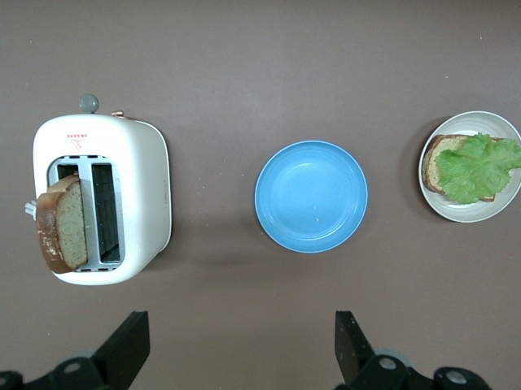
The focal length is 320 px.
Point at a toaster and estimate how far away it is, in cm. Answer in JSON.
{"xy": [116, 152], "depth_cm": 38.9}
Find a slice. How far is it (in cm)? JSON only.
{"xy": [60, 225], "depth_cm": 34.7}
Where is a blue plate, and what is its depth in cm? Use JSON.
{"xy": [312, 186], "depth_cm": 56.4}
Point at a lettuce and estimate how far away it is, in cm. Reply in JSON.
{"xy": [475, 171], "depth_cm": 54.2}
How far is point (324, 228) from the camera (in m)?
0.574
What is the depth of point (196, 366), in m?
0.611
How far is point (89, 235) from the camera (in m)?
0.402
